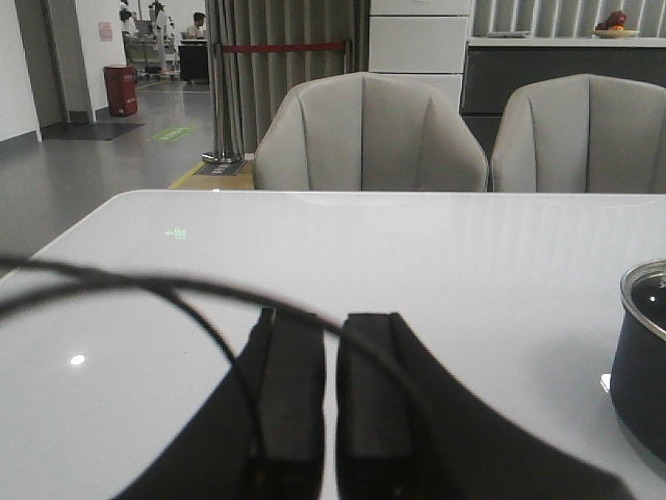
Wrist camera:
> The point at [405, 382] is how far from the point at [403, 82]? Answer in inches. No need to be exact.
43in.
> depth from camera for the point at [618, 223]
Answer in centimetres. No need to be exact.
74cm.
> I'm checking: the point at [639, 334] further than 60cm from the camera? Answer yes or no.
No.
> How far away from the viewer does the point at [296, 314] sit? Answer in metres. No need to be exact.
0.11m.
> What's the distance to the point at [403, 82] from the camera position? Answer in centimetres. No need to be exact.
111cm.
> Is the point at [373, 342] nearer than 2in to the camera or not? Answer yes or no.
No.
